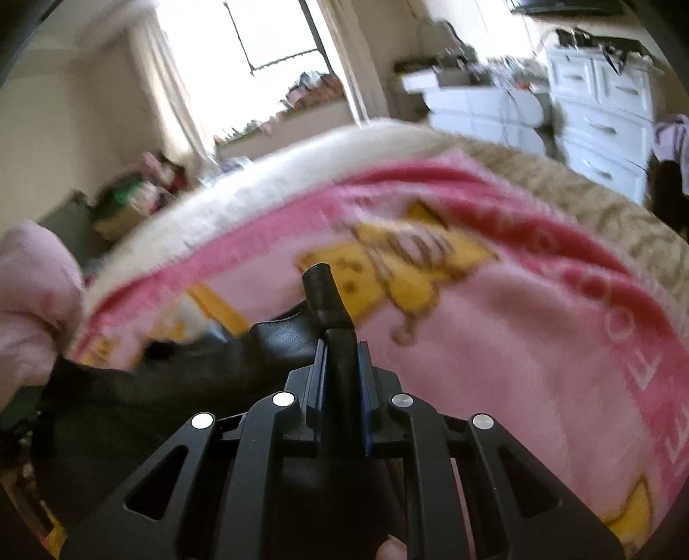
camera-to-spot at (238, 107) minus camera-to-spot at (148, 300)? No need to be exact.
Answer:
73 inches.
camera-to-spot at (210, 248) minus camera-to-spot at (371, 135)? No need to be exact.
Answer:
-16 inches.
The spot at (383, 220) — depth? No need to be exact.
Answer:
14 inches.
